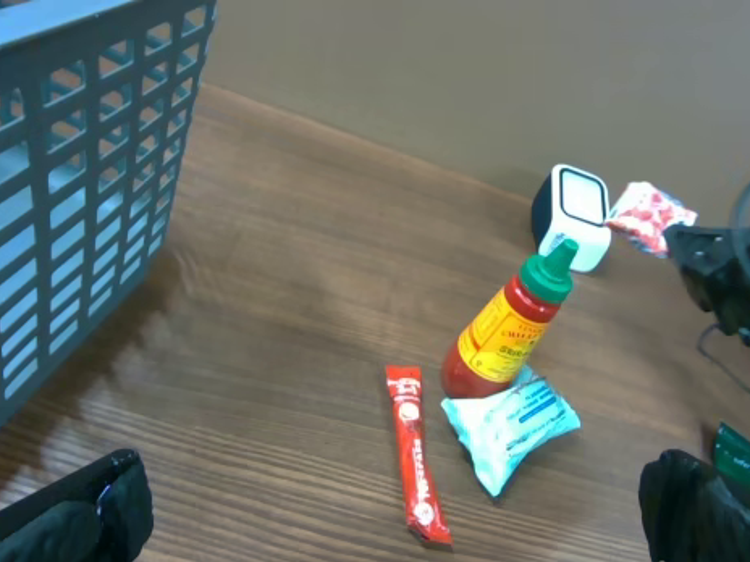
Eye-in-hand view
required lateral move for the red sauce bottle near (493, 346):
right
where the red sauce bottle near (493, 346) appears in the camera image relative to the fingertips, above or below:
above
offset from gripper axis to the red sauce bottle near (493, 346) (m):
right by 0.075, down by 0.159
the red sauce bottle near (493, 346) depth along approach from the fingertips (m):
0.299
